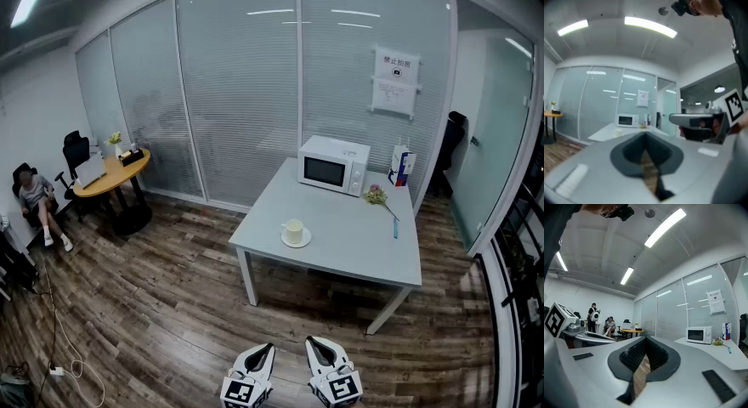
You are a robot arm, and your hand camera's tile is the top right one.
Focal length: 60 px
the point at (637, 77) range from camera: 1.72 m
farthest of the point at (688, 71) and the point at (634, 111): the point at (688, 71)
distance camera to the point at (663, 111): 2.35 m
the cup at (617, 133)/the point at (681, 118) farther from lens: the cup at (617, 133)
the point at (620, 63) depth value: 1.62 m
